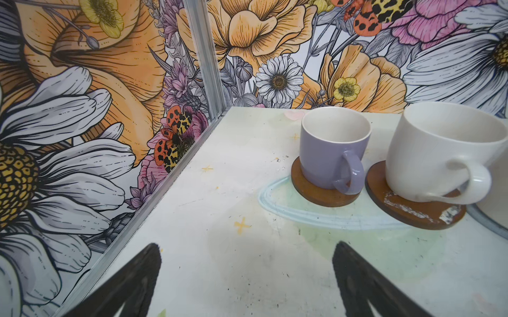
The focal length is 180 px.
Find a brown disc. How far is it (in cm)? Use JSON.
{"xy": [310, 196], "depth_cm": 26.4}
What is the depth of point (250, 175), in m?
0.324
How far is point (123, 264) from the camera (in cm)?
23.3
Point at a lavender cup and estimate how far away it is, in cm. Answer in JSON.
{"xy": [329, 153], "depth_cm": 22.1}
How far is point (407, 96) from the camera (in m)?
0.410
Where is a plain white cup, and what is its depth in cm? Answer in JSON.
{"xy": [440, 153], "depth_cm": 17.9}
